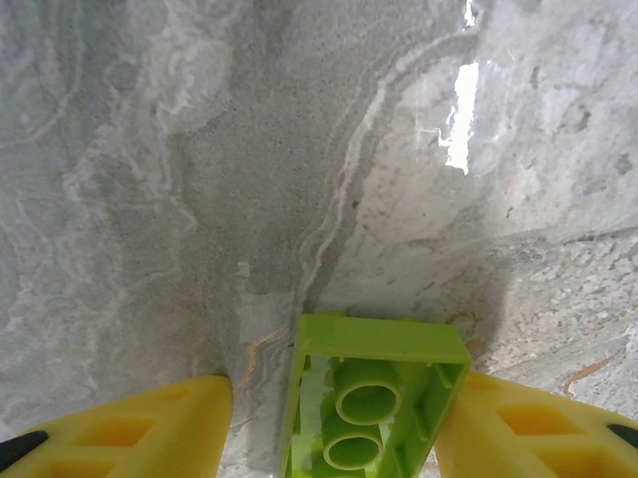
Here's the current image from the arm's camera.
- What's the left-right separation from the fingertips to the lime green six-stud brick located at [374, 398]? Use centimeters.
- 1.0 centimeters right
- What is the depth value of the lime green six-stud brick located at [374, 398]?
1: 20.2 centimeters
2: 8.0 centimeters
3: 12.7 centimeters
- 2
